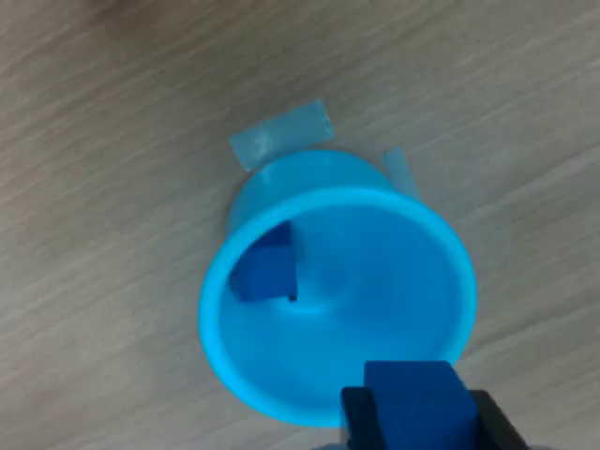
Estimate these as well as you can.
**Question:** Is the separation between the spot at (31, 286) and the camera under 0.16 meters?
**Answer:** No.

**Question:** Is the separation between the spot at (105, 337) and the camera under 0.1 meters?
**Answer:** No.

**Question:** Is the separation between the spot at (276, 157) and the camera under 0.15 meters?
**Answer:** No.

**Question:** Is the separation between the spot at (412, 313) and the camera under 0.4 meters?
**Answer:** Yes.

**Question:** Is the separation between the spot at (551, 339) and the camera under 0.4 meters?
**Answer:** Yes.

